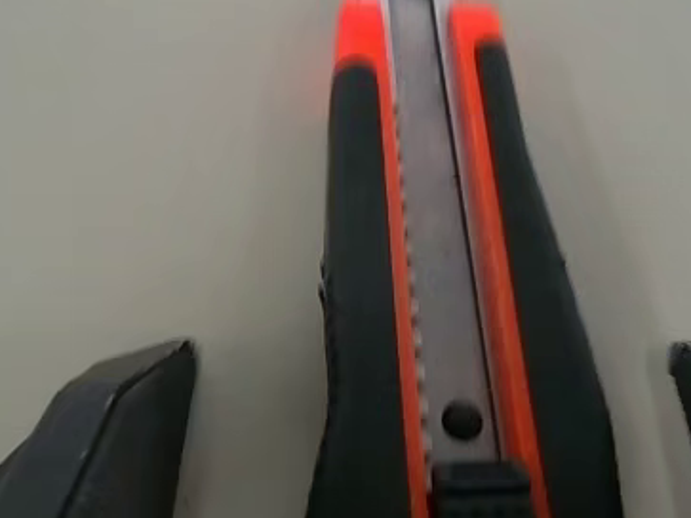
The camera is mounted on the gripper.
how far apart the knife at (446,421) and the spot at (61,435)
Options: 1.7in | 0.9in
1.7in

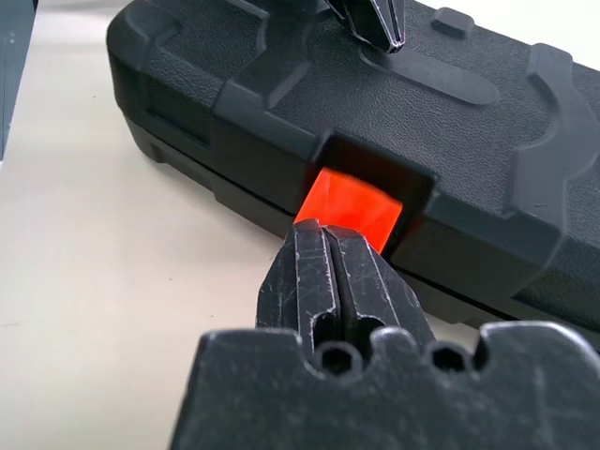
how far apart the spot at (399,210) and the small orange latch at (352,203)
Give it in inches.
0.6in

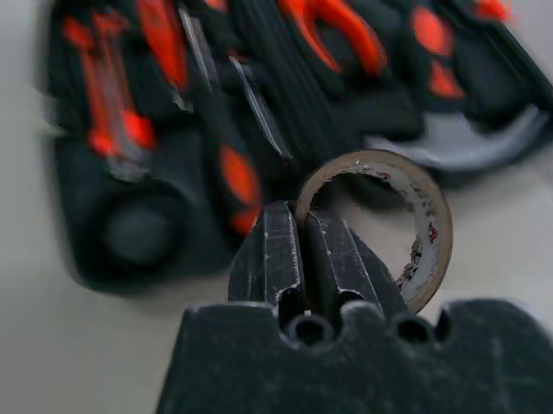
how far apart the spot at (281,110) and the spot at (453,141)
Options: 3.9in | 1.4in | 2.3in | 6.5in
3.9in

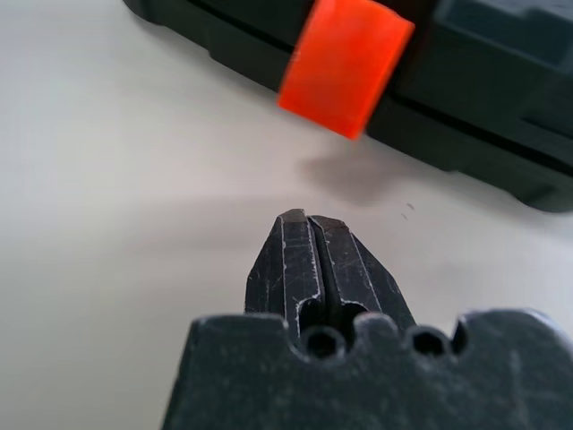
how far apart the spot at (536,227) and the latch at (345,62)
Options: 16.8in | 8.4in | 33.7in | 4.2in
4.2in

